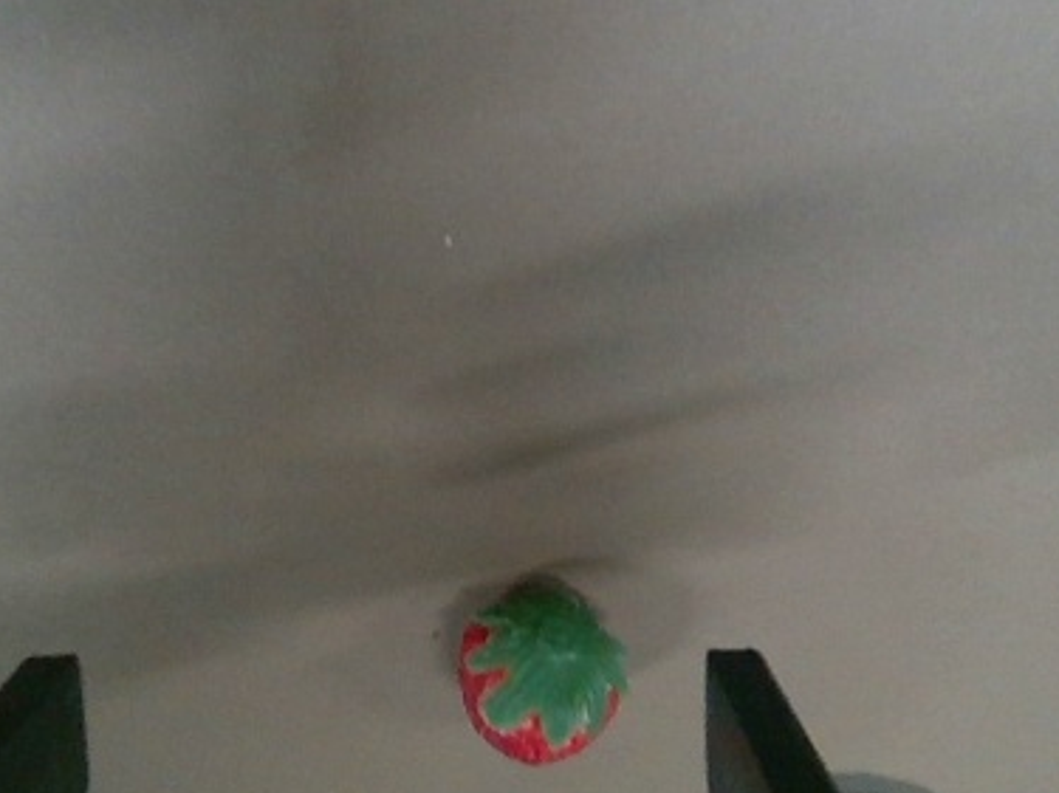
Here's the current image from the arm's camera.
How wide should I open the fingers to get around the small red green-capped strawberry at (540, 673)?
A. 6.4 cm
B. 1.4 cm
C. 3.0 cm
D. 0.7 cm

C

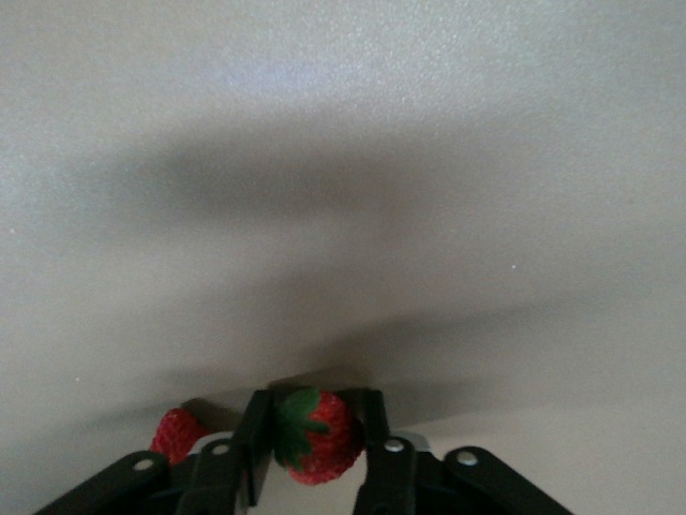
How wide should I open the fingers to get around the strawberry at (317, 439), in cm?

2.9 cm.

